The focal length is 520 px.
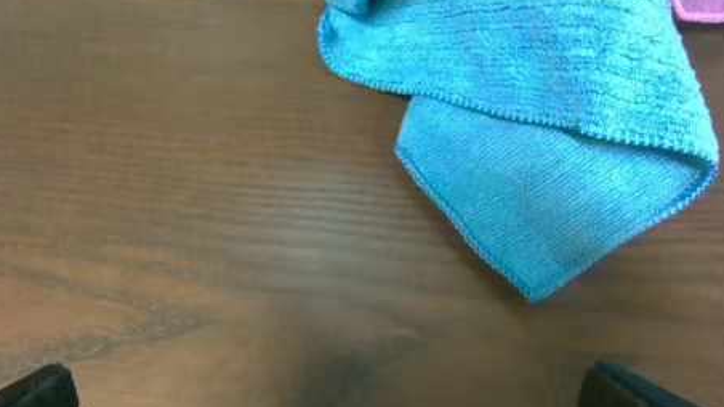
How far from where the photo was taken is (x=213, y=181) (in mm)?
220

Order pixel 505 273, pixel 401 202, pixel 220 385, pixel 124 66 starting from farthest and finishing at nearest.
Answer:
pixel 124 66 → pixel 401 202 → pixel 505 273 → pixel 220 385

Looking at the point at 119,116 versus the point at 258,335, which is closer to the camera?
the point at 258,335

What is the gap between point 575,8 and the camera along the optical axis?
19.4 cm

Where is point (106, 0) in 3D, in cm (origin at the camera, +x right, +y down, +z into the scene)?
(-13.7, -10.9, 27.0)

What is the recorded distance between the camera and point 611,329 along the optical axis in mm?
205

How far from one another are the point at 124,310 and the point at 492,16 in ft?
0.606

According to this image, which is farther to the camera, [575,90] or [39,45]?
[39,45]

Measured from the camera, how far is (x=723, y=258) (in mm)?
227

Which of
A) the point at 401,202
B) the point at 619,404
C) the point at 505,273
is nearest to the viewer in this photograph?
the point at 619,404

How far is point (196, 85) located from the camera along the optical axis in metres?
0.246

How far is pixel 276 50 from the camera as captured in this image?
263 mm

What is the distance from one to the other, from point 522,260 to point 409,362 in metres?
0.061

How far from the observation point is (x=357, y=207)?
22.1 cm

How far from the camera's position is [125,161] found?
0.220 metres

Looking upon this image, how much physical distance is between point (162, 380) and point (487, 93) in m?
0.170

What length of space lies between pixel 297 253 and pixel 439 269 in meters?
0.057

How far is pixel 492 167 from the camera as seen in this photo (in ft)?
0.713

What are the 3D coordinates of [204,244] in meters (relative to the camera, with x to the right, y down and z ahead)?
(-0.064, 0.016, 0.204)

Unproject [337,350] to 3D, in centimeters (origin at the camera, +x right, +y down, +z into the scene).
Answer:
(-0.9, 5.4, 18.9)

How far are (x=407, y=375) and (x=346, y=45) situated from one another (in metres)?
0.161

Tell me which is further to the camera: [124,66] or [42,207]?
[124,66]

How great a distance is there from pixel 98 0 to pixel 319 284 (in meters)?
0.200
